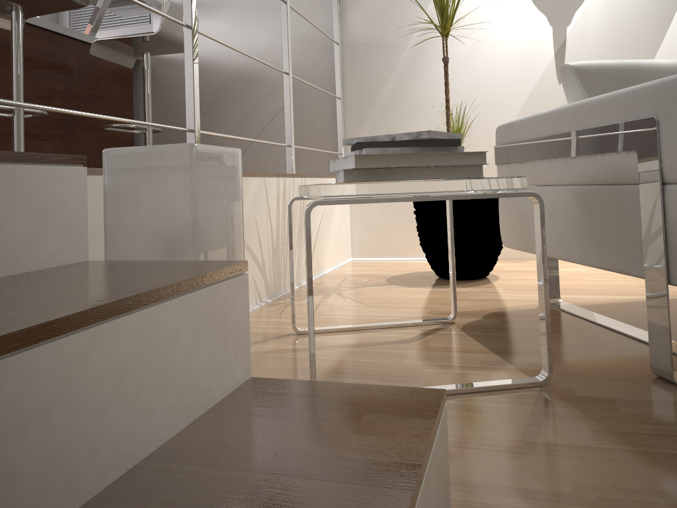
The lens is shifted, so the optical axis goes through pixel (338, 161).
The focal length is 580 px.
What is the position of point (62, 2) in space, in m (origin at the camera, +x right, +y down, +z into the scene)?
(-1.04, -0.60, 2.18)

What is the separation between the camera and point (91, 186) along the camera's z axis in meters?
1.20

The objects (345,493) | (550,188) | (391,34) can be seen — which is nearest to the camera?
(345,493)

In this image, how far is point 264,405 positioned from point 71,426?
25cm

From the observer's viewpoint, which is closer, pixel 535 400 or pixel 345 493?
pixel 345 493

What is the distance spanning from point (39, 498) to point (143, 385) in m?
0.13

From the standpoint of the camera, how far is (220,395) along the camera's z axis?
67 centimetres

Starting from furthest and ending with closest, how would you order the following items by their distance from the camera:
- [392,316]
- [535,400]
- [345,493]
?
1. [392,316]
2. [535,400]
3. [345,493]

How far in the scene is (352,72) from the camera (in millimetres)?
3119

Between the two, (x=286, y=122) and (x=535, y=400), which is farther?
(x=286, y=122)

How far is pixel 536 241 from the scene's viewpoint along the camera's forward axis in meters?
1.13

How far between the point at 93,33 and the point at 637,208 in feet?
9.58

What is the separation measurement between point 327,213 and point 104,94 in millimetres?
1449

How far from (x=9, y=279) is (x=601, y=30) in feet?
9.10

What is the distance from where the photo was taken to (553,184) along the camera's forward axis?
149 centimetres

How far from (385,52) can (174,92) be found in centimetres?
128

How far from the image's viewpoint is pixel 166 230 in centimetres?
100

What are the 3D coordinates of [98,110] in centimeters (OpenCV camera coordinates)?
(-129, -28, 313)

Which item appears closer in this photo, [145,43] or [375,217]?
[145,43]

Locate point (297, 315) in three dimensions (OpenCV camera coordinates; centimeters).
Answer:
(-13, 48, 179)

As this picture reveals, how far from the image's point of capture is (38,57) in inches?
108

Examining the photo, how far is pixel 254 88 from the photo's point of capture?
3.28 m

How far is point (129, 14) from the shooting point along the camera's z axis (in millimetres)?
3501
